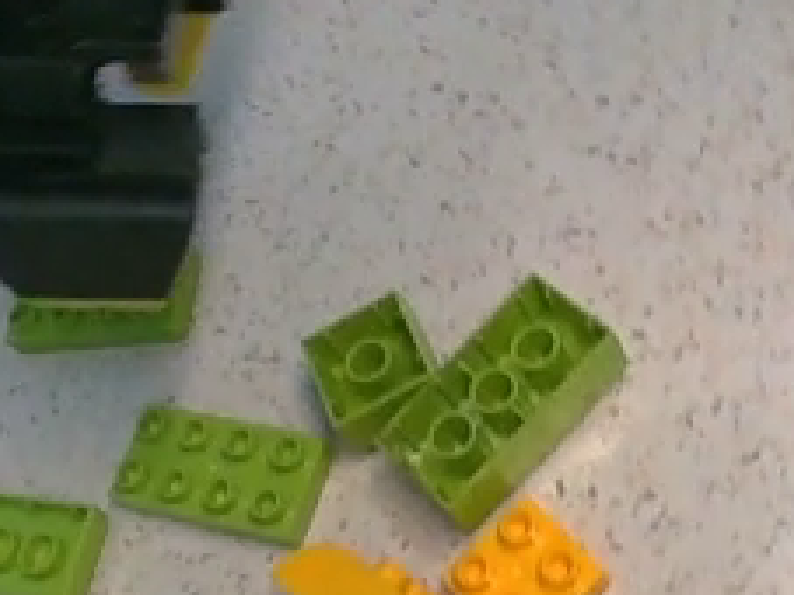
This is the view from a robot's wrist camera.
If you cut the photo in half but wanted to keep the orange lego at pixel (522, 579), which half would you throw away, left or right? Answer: Left.
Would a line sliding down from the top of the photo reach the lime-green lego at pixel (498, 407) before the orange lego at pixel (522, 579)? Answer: Yes.
